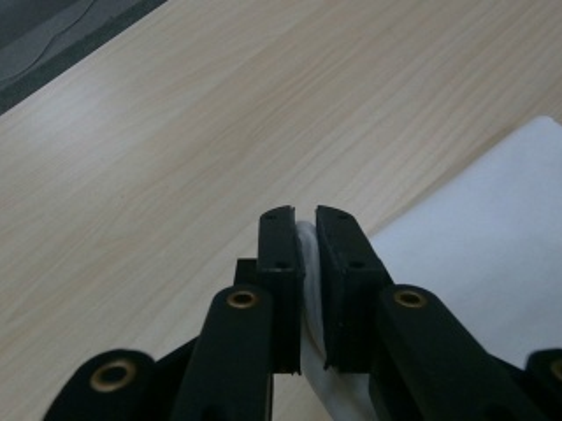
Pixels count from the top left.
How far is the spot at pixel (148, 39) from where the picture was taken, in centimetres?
around 34.4 centimeters
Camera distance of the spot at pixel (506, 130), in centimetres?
around 26.7 centimeters
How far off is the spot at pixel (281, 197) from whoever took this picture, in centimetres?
around 26.3 centimeters
